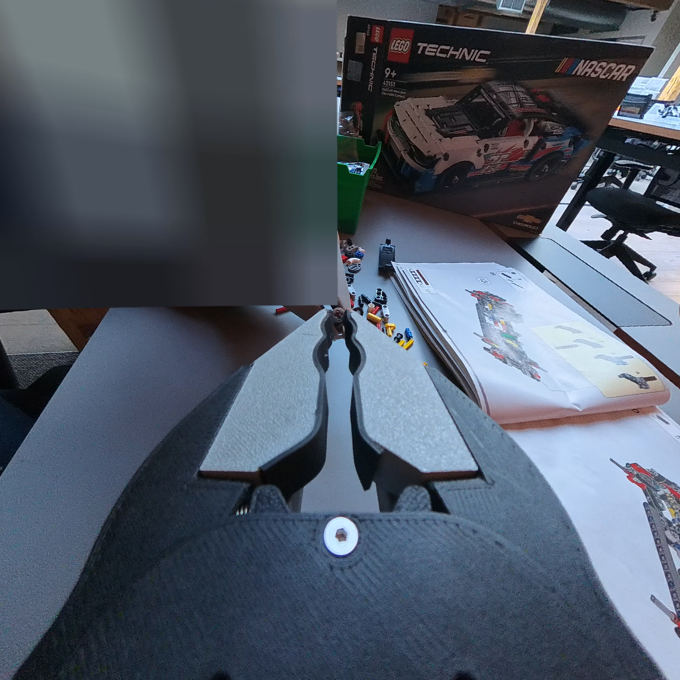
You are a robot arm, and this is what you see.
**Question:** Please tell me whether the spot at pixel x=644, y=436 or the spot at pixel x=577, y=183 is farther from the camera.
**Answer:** The spot at pixel x=577, y=183 is further away.

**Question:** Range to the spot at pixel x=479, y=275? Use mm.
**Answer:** 414 millimeters, roughly.

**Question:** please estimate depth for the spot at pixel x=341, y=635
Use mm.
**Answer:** Roughly 39 millimeters.

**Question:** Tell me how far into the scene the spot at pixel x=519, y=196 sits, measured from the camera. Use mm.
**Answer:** Looks like 544 millimeters.

